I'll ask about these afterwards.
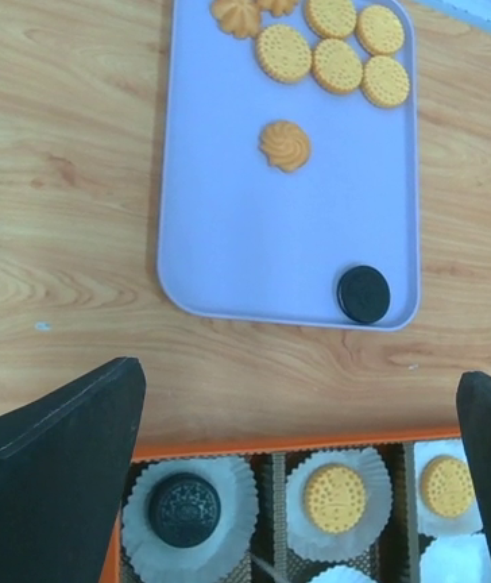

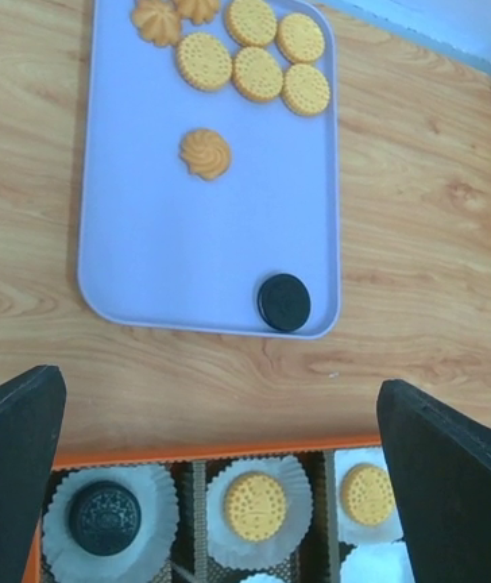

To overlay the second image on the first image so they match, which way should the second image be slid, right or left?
right
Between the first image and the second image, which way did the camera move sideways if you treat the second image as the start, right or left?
left
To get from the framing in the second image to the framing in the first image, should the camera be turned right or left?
left
